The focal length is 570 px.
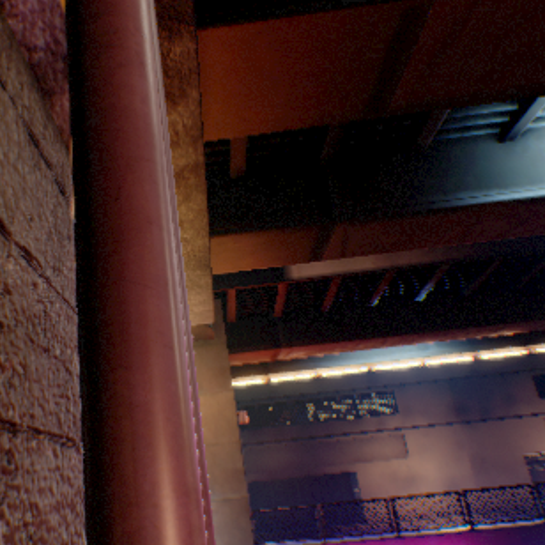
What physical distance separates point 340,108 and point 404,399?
38009 mm

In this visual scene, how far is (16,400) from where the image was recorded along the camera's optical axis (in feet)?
3.62

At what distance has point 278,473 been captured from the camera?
133ft

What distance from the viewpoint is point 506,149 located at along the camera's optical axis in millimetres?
12041

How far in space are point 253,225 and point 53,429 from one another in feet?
32.2

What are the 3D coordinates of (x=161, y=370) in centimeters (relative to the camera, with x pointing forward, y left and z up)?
(96, 20, -17)

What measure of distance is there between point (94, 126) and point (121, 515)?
73cm

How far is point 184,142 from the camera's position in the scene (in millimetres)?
6214

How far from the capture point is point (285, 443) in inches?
1624

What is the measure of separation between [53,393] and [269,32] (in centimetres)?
554

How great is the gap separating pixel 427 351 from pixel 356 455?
659 inches

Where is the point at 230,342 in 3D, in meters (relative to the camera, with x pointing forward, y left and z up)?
(21.59, 1.74, -2.65)

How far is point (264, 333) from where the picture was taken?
71.6 feet

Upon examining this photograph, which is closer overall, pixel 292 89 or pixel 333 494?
pixel 292 89

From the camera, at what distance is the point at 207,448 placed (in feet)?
55.3

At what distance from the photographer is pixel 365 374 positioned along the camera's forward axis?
1712 inches

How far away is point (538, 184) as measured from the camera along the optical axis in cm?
1182

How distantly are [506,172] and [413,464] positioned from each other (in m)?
33.7

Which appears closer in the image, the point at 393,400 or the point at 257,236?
the point at 257,236

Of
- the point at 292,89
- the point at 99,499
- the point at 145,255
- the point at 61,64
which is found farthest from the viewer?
the point at 292,89

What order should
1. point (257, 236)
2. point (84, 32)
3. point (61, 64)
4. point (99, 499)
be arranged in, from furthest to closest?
point (257, 236) → point (61, 64) → point (84, 32) → point (99, 499)

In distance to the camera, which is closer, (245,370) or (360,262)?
(360,262)

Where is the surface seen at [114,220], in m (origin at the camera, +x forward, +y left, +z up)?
(1.03, 0.30, 0.10)
